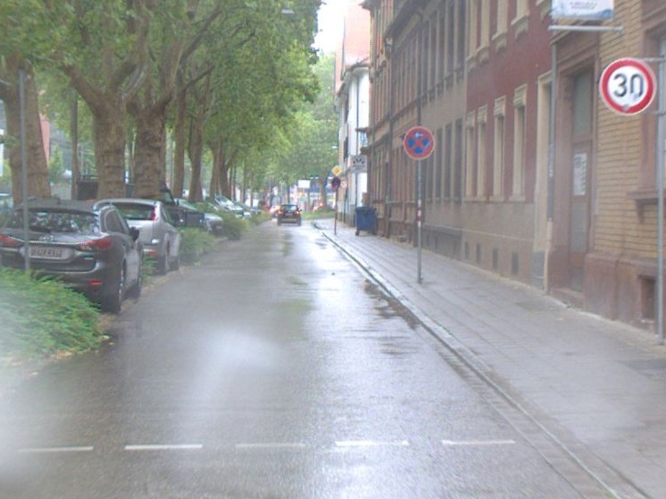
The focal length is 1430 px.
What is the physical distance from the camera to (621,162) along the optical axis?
18.6 metres

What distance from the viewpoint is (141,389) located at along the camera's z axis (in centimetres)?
1268

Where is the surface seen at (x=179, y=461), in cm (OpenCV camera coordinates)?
(-99, 130, 923)

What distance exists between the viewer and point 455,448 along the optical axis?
9.68m

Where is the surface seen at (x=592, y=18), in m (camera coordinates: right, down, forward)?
(3.36, -2.87, 18.54)

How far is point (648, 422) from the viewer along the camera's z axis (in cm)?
1058

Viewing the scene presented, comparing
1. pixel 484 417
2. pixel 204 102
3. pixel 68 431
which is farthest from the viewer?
pixel 204 102

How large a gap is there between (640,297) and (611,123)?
2.93 metres

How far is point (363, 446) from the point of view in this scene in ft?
32.2

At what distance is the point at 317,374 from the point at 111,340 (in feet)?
13.5

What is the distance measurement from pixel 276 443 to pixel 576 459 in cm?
204

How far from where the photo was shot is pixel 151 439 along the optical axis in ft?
32.8

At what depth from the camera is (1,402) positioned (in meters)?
11.7

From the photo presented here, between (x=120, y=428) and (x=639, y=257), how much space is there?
9.29 metres

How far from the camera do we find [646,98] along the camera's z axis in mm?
15444

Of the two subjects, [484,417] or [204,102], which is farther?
[204,102]

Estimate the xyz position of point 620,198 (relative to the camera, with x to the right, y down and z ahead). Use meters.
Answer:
(3.77, -0.65, 18.78)

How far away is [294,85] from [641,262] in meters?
59.0

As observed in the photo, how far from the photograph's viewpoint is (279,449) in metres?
9.48

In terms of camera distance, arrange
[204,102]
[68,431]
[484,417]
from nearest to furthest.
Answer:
1. [68,431]
2. [484,417]
3. [204,102]

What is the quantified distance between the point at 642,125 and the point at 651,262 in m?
1.64
